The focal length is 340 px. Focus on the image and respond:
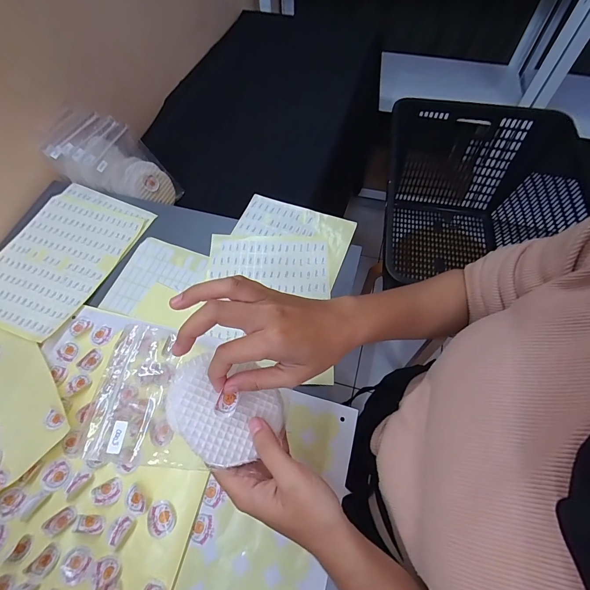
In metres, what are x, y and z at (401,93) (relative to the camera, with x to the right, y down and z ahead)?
(0.409, -0.774, 1.297)

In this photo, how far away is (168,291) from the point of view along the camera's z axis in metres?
0.441

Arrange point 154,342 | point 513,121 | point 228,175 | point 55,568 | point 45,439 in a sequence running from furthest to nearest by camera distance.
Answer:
point 228,175, point 513,121, point 45,439, point 55,568, point 154,342

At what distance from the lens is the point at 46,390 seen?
378 millimetres

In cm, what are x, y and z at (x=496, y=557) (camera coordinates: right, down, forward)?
(11.1, 14.4, 18.6)

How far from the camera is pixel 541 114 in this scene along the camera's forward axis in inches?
33.44

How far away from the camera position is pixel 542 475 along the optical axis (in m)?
0.183

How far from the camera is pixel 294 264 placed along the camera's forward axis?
465 millimetres

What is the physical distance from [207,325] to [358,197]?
155.4 cm

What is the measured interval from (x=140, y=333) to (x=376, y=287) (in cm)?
84.3

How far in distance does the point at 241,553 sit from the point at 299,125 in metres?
1.521

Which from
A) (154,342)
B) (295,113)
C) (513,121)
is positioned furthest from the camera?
(295,113)

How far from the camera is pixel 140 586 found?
0.974ft

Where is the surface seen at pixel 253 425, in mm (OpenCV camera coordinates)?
(-31, 97, 251)

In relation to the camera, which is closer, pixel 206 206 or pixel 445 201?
pixel 445 201

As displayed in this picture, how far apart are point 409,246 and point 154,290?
815 millimetres

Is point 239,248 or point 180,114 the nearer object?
point 239,248

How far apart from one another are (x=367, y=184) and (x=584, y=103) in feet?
2.582

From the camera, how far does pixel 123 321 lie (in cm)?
42.5

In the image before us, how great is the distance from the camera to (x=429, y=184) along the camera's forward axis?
1071 millimetres

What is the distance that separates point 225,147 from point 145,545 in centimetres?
163.5

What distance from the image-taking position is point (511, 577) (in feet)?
0.583

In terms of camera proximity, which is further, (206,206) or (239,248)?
(206,206)
